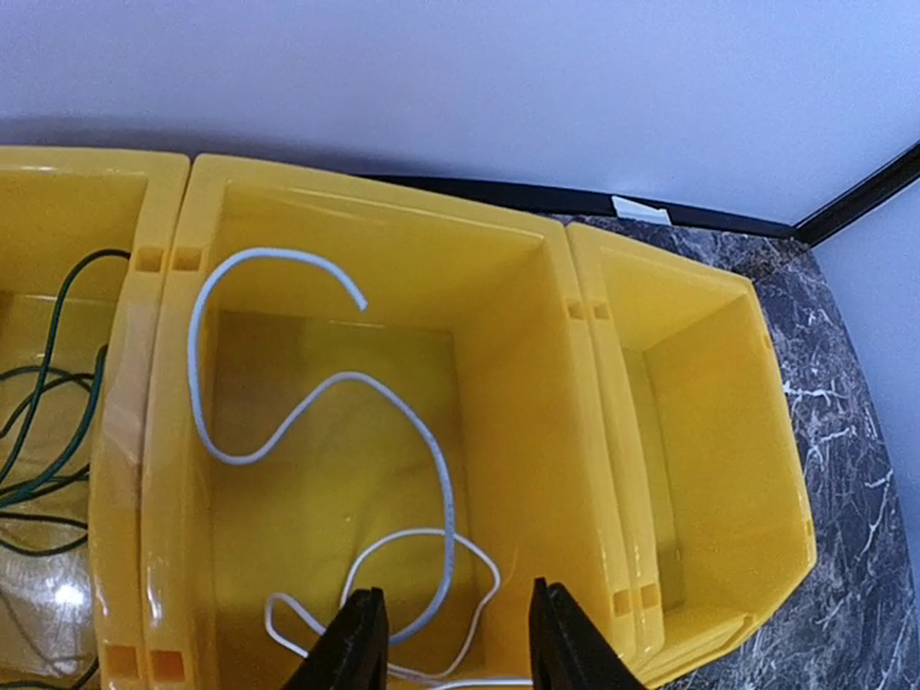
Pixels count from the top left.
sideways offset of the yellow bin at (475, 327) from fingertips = 0.8 centimetres right
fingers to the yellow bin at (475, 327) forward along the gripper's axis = 11.9 centimetres
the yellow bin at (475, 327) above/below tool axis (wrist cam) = 1.5 centimetres up
